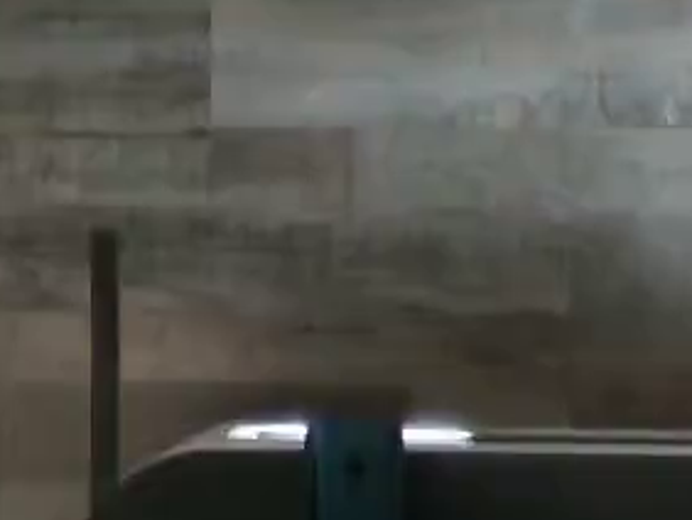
**Question:** I want to know how far the surface at (x=231, y=104) is from the camera.
**Answer:** Roughly 1.006 meters

**Question:** How far is the surface at (x=87, y=195) from where the picture was taken?
**Answer:** Roughly 1.020 meters

**Question:** How far is the surface at (x=541, y=195) away from the surface at (x=690, y=302)?
**Answer:** Roughly 0.122 meters

